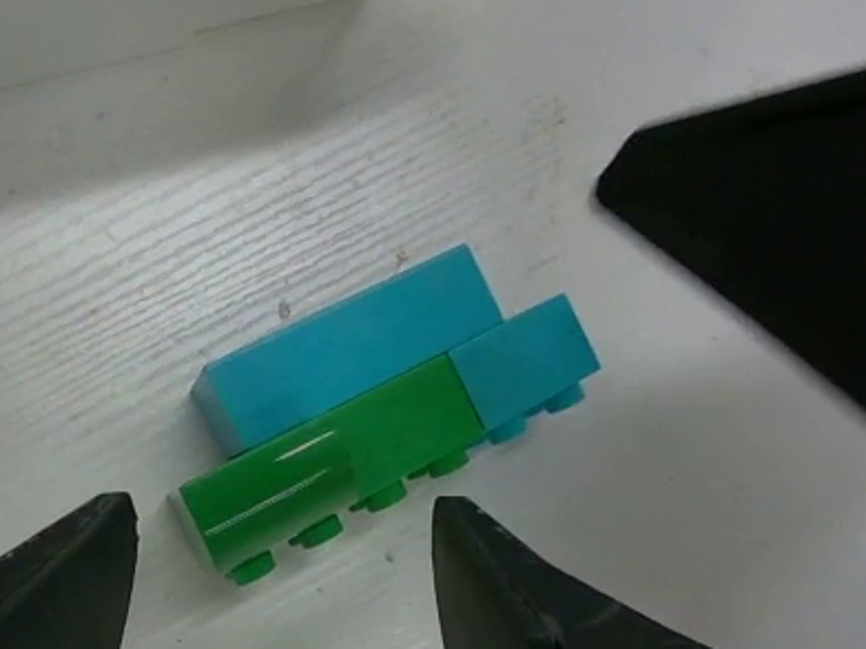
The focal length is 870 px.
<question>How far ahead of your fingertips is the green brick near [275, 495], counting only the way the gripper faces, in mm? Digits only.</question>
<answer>13</answer>
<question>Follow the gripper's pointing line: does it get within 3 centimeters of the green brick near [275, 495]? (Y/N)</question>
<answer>Y</answer>
